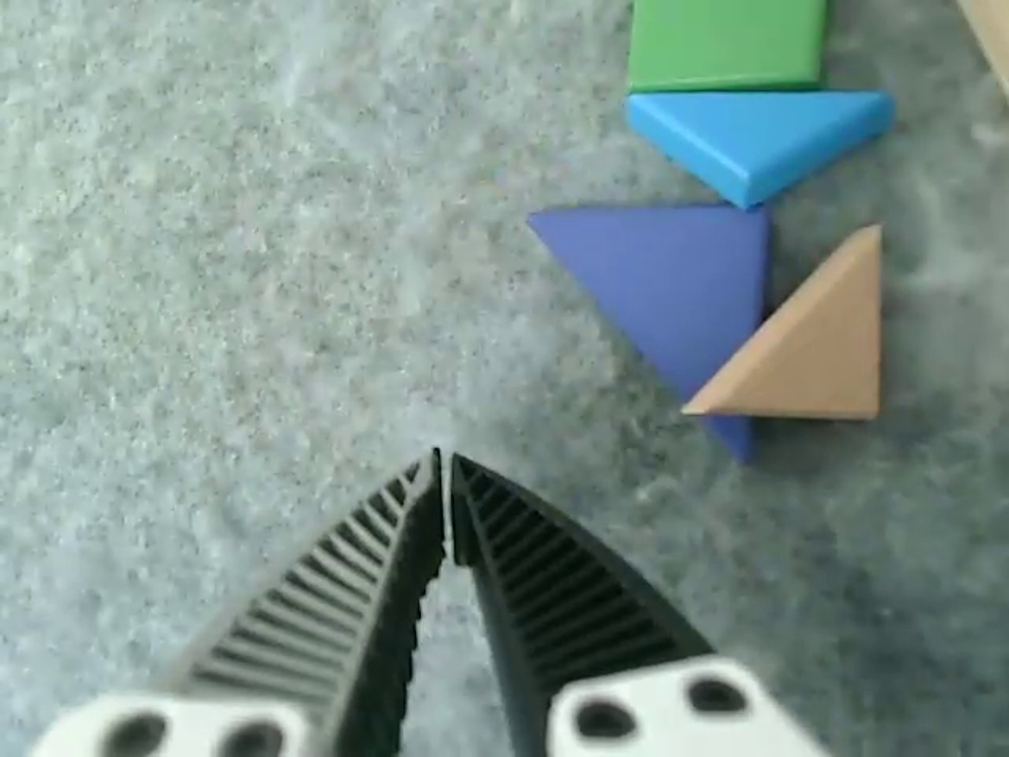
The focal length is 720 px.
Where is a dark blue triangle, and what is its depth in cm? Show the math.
Pixel: (669, 283)
Edges: (604, 312), (722, 206)
Apparent size = √((722 − 604)² + (312 − 206)²) = 159 px
Physical size ≈ 2.7 cm
Depth = focal length × physical size / apparent size = 720 × 2.7 / 159 = 12.2 cm
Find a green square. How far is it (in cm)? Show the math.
Pixel: (726, 40)
Edges: (629, 46), (823, 46)
Apparent size = 823 − 629 = 194 px
Physical size ≈ 3.2 cm
Depth = focal length × physical size / apparent size = 720 × 3.2 / 194 = 11.9 cm
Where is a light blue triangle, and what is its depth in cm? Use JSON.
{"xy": [759, 136], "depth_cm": 12.1}
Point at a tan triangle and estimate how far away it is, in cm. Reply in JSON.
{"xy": [814, 349], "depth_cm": 11.4}
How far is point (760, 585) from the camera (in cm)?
12.5
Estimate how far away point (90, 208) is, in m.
0.166
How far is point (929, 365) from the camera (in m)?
0.121
